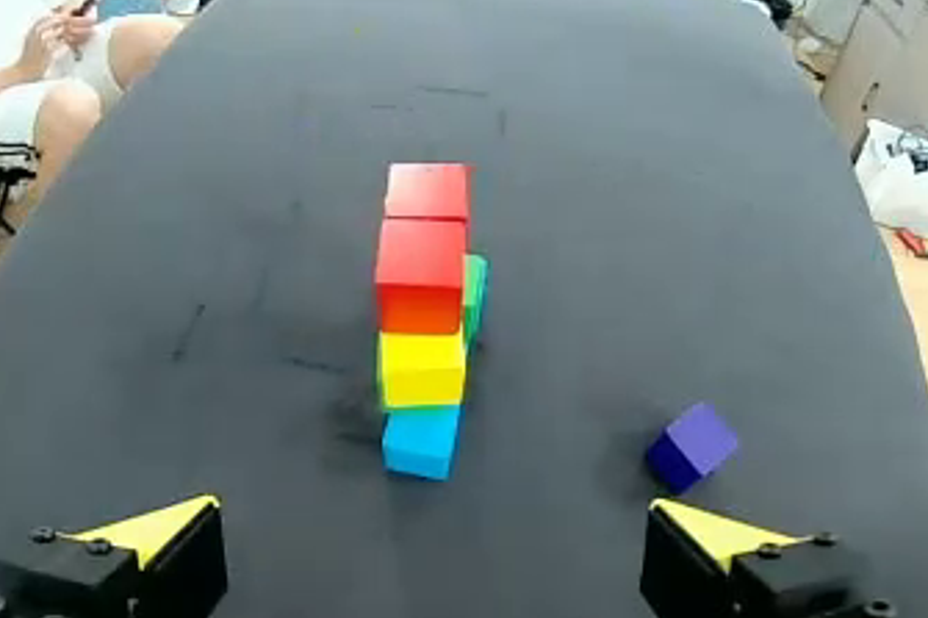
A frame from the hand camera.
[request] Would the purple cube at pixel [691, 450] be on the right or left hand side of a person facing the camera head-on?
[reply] left
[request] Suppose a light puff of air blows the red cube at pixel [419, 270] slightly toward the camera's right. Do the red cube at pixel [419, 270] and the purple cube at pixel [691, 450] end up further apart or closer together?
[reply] closer together
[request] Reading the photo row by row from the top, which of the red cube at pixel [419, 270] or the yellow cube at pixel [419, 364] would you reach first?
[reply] the red cube
